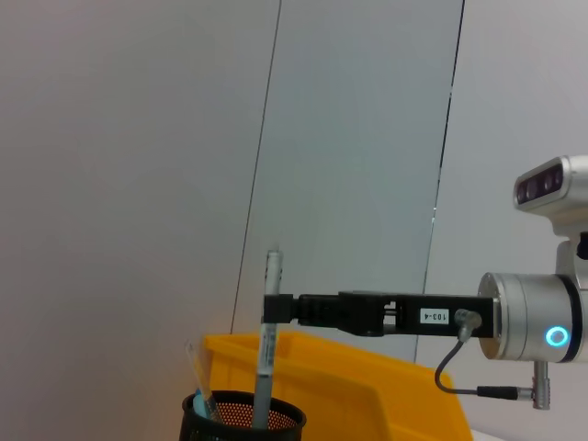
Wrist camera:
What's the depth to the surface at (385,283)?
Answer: about 31.3 inches
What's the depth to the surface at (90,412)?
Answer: about 17.5 inches
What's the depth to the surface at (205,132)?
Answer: about 20.0 inches
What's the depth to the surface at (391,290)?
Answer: about 31.9 inches
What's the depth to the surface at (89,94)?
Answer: about 16.4 inches
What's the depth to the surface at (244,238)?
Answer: about 22.2 inches
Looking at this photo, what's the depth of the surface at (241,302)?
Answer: about 22.3 inches
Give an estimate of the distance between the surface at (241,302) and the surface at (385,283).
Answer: about 11.6 inches
